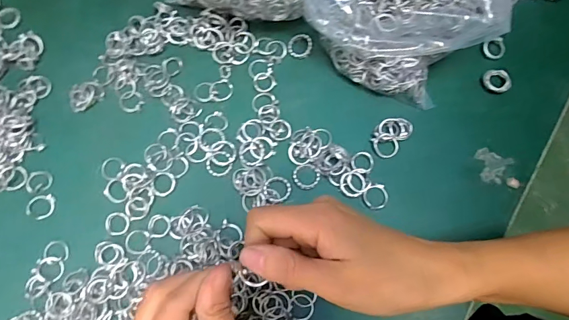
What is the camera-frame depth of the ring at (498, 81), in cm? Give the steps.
Edges: (481, 81), (511, 81)
Real size parallel to the image plane ≈ 2.9 cm
Apparent size = 511 − 481 = 30 px
Focal length ≈ 410 px
Depth = focal length × real size ÷ apparent size = 410 × 2.9 ÷ 30 = 39.6 cm
